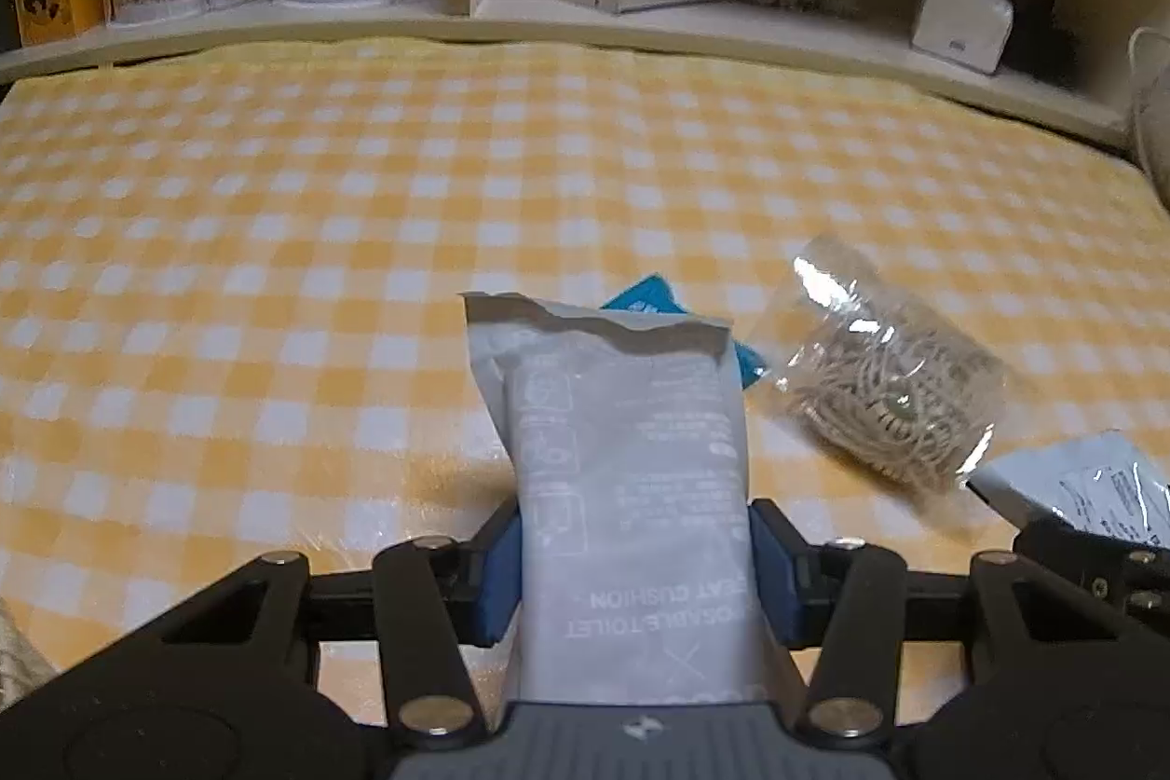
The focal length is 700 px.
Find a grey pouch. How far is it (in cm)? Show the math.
Location: (619, 413)
Edges: (521, 505), (745, 484)
Apparent size = sqrt((745 - 521)^2 + (505 - 484)^2) = 225 px
True size ≈ 4.6 cm
Distance from the camera = focal length * true size / apparent size = 700 * 4.6 / 225 = 14.3 cm
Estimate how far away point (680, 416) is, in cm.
15.2
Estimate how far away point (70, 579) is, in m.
0.174
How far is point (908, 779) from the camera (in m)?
0.050
